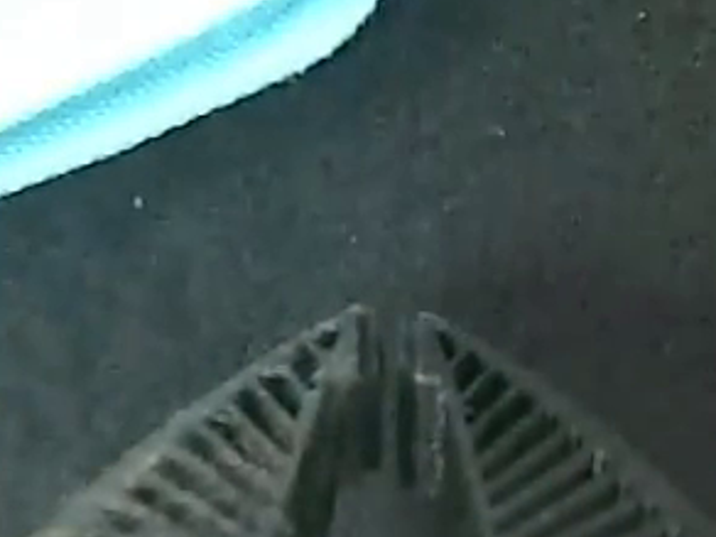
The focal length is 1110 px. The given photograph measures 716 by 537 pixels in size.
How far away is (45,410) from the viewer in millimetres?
147

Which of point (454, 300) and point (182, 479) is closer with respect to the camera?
point (182, 479)

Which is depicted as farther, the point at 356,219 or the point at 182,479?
the point at 356,219

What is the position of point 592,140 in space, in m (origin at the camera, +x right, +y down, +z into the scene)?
(0.030, -0.016, 0.139)

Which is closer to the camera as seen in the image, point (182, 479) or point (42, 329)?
point (182, 479)

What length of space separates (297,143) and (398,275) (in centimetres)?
2.1

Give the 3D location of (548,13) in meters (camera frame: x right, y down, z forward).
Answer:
(0.024, -0.033, 0.139)

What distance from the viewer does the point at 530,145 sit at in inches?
5.50

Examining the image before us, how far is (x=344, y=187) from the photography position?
14.2cm

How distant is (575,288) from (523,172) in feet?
0.053

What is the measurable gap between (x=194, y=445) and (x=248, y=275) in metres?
0.041

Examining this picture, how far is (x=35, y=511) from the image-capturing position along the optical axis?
146 millimetres

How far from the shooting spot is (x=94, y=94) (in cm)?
14.4

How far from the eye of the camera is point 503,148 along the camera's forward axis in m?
0.140

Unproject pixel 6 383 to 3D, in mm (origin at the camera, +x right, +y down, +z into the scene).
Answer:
(-44, 14, 147)

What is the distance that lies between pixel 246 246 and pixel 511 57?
4.2 centimetres

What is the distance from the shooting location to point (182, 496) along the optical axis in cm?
10.0

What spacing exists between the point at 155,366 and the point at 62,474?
0.057 feet

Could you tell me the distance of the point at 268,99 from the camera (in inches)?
5.63

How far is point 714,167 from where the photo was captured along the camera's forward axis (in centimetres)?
13.7
